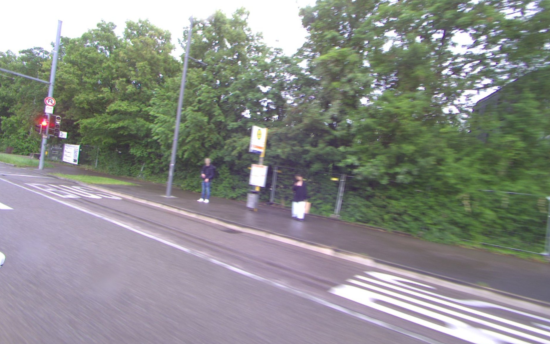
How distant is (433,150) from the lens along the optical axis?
10361 millimetres

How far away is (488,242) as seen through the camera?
966 cm

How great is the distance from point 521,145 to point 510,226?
2671mm

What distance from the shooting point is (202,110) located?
17.0 metres

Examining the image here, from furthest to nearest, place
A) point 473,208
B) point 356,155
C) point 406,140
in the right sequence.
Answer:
point 356,155 → point 406,140 → point 473,208

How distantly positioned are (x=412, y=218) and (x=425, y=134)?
10.6 ft

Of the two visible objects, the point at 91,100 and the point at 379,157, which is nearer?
the point at 379,157

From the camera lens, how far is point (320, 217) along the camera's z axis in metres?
12.8

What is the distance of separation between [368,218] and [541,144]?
6.80 metres

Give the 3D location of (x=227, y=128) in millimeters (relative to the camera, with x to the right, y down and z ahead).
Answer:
(-3117, -2760, 19287)

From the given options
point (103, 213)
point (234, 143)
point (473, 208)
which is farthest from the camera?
point (234, 143)

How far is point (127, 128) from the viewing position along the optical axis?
19992 mm

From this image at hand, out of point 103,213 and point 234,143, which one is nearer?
point 103,213

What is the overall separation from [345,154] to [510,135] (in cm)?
583

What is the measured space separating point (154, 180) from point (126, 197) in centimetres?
827

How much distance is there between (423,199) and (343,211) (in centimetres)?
312

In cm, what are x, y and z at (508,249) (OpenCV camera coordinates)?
(764, 243, 938)

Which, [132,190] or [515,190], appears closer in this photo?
[515,190]

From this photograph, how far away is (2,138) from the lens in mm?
40642

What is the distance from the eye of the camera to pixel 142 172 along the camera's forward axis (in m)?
21.2

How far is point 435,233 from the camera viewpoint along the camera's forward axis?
399 inches

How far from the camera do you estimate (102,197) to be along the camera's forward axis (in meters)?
11.5

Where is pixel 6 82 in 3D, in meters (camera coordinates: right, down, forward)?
(-38.09, -12.16, 42.12)
